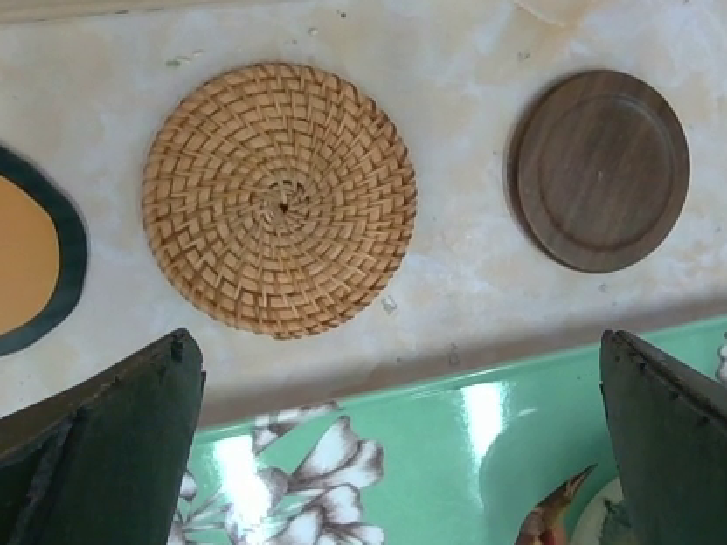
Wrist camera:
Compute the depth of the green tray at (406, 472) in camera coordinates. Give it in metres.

0.298 m

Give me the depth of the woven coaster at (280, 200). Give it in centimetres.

27.1 cm

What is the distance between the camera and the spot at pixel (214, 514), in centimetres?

28.2 cm

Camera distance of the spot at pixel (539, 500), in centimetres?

31.5 cm

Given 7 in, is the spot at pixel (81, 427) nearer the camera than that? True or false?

true

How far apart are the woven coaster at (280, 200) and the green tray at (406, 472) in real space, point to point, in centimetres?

13.0 cm

